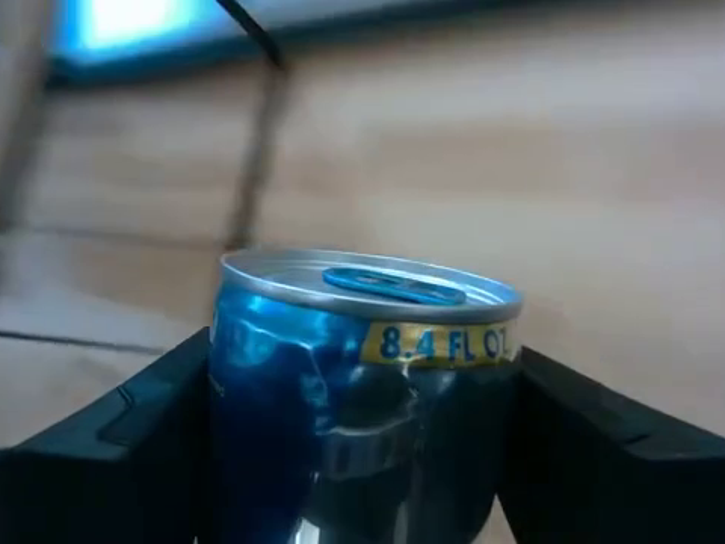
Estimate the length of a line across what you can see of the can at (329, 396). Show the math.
True span ≈ 4.7 cm
Edge pixels: (212, 396), (512, 396)
Span in pixels = 512 - 212 = 300 px
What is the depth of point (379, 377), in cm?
6.7
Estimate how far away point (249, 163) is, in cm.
32.5
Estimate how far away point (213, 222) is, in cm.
33.1
